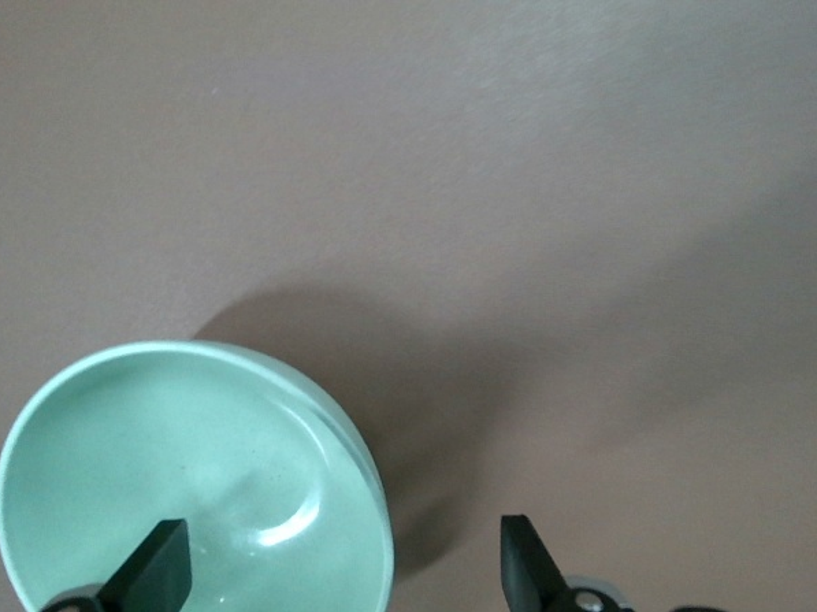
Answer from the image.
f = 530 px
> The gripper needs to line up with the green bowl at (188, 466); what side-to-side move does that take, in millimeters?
Left: 63 mm.
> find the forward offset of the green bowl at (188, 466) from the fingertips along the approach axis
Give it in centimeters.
About 3.9 cm.
